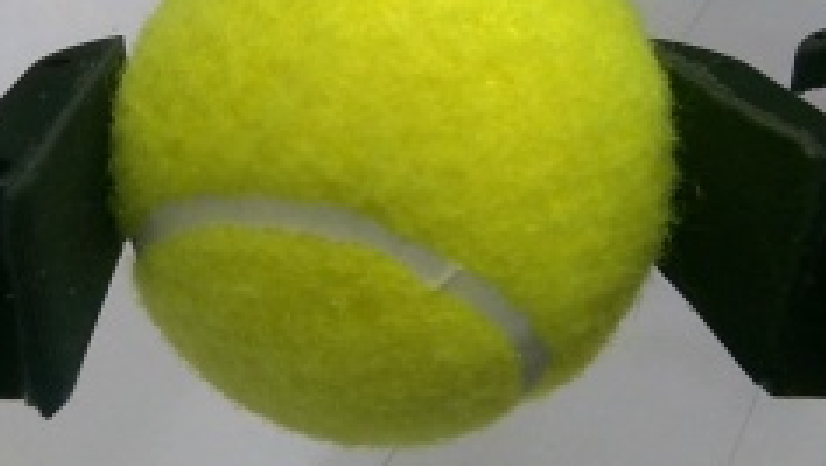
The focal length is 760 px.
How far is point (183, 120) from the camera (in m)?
0.066
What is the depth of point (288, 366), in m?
0.069
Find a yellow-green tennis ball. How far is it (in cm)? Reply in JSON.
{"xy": [390, 169], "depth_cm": 6.0}
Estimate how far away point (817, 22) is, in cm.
42.1
